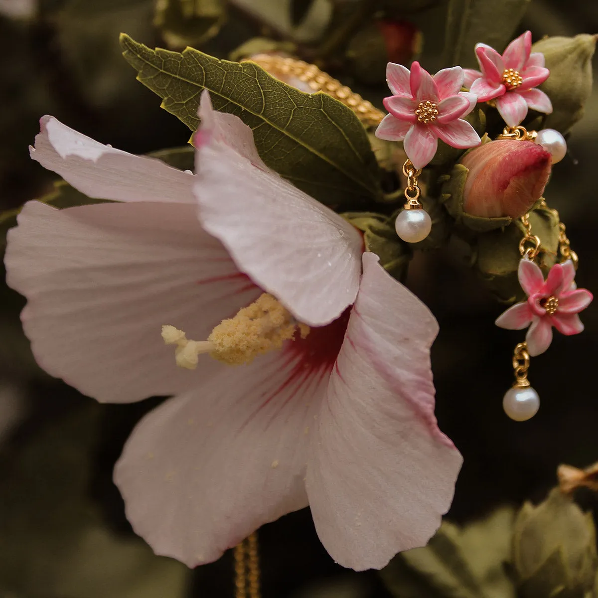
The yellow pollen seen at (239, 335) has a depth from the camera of 16.4 cm.
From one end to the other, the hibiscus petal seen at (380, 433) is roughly 4.6 cm.
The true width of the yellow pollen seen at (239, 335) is 0.8 cm.
